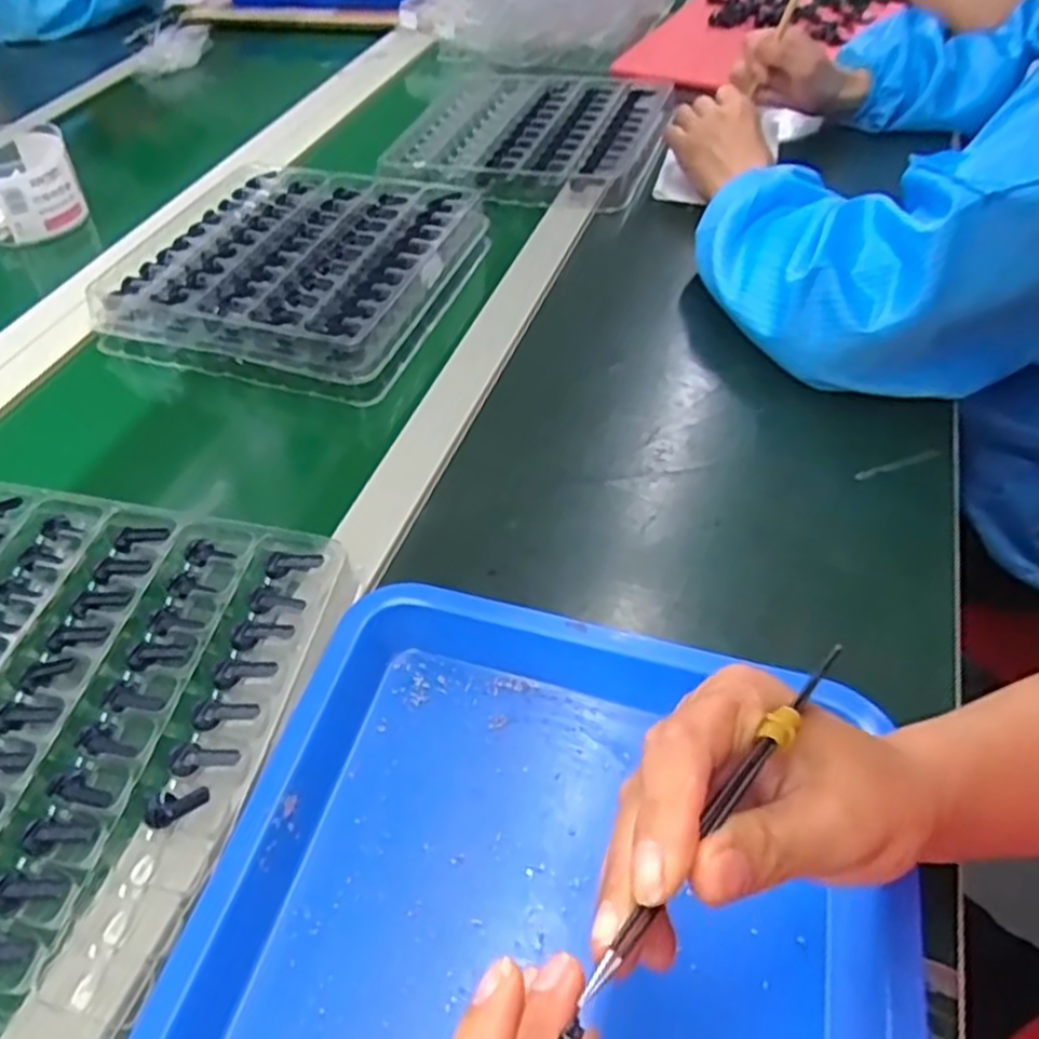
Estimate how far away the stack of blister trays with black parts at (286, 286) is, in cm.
68.0
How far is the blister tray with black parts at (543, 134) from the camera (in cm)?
86.8
